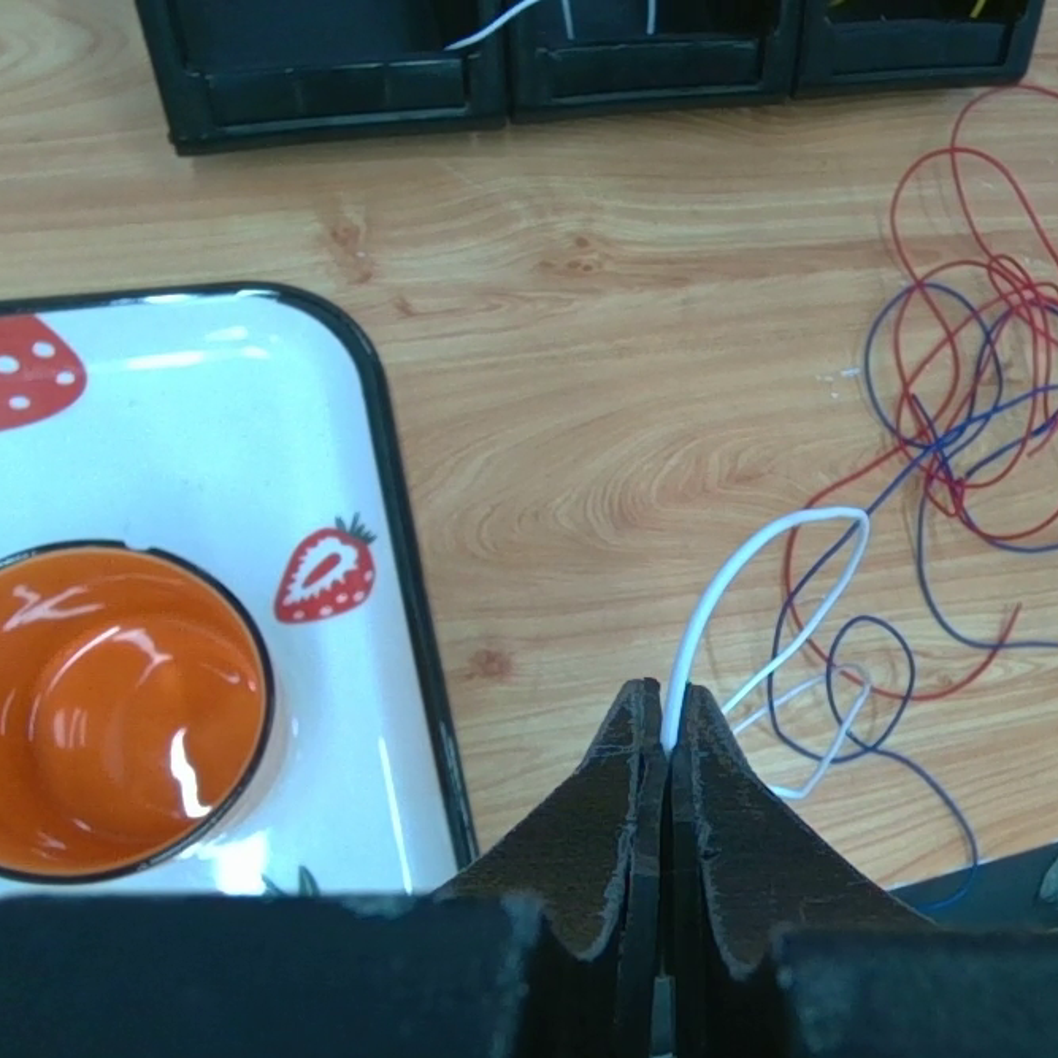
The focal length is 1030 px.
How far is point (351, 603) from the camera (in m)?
0.363
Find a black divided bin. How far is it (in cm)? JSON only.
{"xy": [283, 69], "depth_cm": 35.6}
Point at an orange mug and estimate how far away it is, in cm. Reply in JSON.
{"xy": [70, 743], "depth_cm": 32.1}
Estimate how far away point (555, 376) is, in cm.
40.7
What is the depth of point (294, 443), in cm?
37.0
